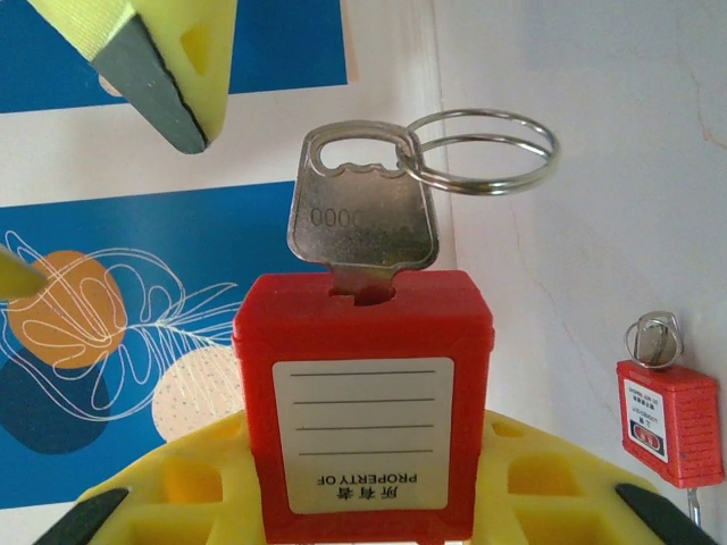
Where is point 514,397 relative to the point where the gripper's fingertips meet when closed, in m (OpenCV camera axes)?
(0.145, 0.088, 0.341)

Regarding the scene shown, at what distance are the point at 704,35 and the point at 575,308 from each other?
0.170m

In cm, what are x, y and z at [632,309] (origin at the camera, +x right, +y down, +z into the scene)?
(14.3, 2.0, 23.6)

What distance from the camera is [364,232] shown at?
72mm

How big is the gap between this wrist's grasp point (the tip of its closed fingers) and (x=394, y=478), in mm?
22

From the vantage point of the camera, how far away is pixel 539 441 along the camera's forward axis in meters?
0.075

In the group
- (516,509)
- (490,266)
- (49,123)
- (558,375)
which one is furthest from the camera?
(49,123)

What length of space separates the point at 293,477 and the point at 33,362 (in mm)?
709

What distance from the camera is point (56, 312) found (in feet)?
1.995

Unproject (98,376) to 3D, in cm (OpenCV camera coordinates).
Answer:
(-37.1, 14.6, 61.8)

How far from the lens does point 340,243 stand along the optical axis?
0.072 metres

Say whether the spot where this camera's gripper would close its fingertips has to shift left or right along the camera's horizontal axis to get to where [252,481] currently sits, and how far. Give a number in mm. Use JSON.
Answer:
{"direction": "left", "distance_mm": 18}

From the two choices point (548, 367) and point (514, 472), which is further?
point (548, 367)

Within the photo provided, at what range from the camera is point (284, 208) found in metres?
0.615

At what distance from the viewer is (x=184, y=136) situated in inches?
2.91

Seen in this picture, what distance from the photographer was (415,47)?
2.000 ft

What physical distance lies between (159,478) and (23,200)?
2.298 ft

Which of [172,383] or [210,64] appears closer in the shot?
[210,64]

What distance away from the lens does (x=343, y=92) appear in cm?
61.1

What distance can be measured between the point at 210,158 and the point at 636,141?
527mm

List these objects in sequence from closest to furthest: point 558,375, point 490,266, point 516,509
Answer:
1. point 516,509
2. point 558,375
3. point 490,266

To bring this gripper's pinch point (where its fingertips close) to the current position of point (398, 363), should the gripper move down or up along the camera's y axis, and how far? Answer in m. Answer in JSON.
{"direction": "up", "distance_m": 0.021}

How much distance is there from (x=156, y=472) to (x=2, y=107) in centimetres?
70.5

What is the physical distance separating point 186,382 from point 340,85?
18.22 inches

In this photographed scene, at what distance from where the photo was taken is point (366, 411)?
0.068 m

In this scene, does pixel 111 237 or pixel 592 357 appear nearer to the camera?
pixel 592 357

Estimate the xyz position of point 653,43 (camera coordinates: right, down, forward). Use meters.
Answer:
(0.132, -0.104, 0.202)
